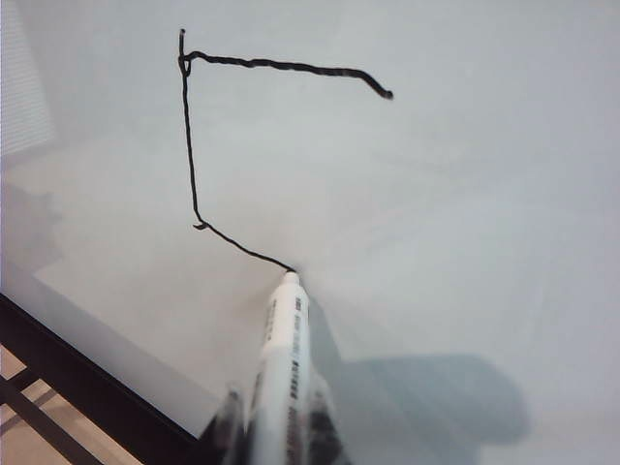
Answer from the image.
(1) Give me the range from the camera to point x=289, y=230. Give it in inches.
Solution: ~6.9 in
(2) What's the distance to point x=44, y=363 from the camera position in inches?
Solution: ~17.0 in
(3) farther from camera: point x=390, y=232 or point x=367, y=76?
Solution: point x=390, y=232
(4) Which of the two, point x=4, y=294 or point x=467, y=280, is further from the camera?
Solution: point x=4, y=294
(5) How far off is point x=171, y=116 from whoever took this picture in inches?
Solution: ~7.2 in
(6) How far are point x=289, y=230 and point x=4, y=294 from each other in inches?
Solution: ~19.2 in
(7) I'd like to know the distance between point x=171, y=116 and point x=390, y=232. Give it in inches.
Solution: ~4.1 in
